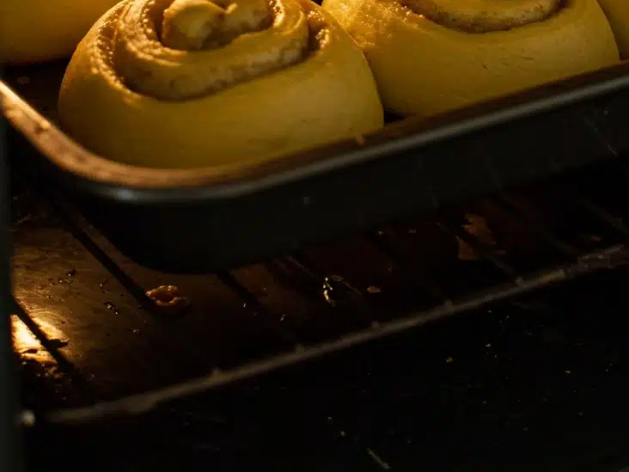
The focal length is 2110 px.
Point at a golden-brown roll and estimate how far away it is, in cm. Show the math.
Pixel: (215, 76)
Endpoints: (63, 82), (369, 71)
Size in the image = √((369 − 63)² + (82 − 71)²) = 306 px
Real size ≈ 9.2 cm
Distance = focal length × real size / size in the image = 2110 × 9.2 / 306 = 63.4 cm
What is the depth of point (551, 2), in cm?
69.5
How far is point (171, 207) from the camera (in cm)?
55.3
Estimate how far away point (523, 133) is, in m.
0.608
